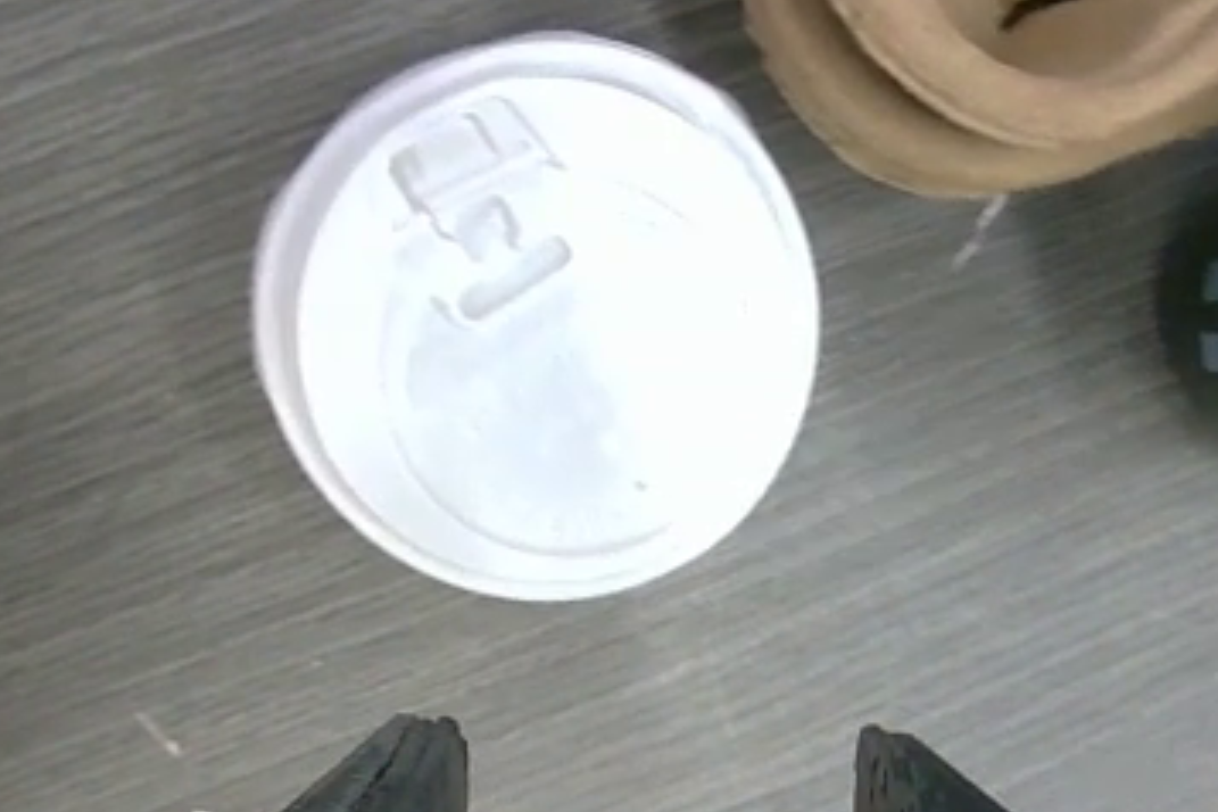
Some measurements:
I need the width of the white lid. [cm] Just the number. 8.7
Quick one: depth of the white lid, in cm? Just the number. 20.6
